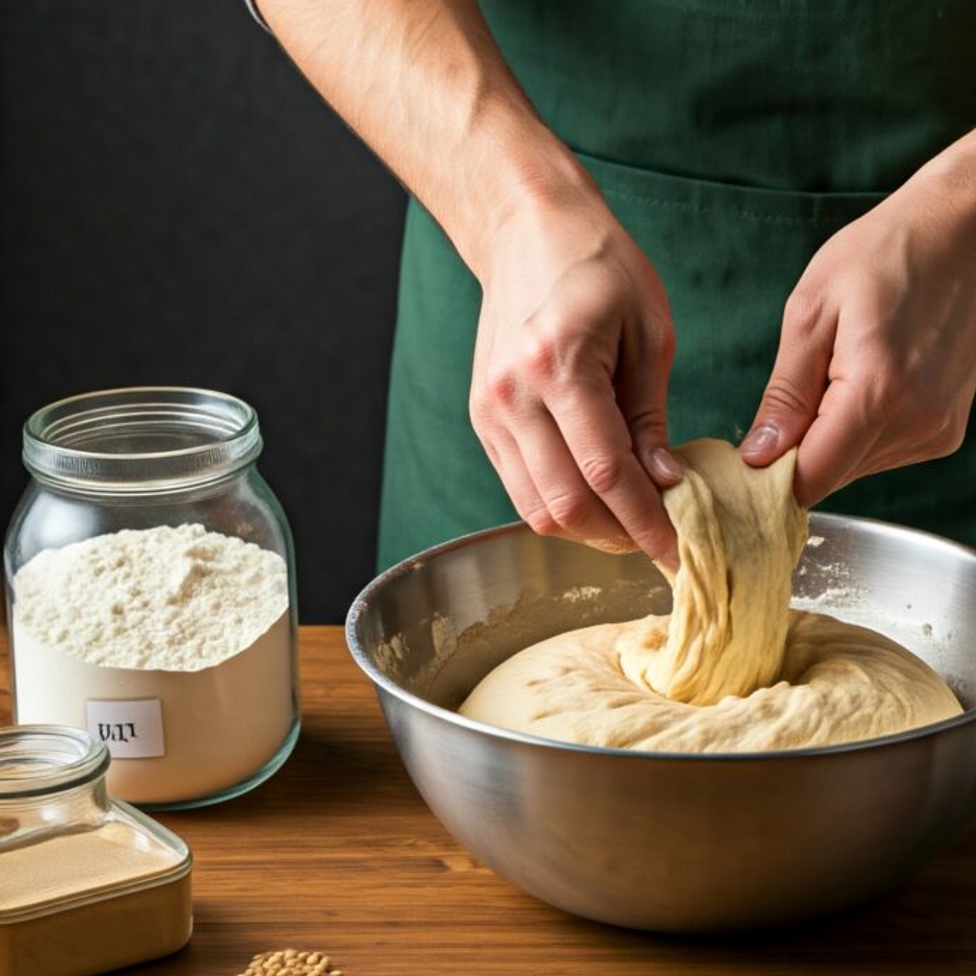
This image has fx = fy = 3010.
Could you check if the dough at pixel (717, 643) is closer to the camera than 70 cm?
no
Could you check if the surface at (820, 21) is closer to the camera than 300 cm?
yes
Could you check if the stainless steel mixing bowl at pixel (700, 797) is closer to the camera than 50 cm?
no
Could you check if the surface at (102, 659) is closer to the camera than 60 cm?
no
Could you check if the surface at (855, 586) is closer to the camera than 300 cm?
yes
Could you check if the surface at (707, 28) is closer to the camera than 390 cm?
yes
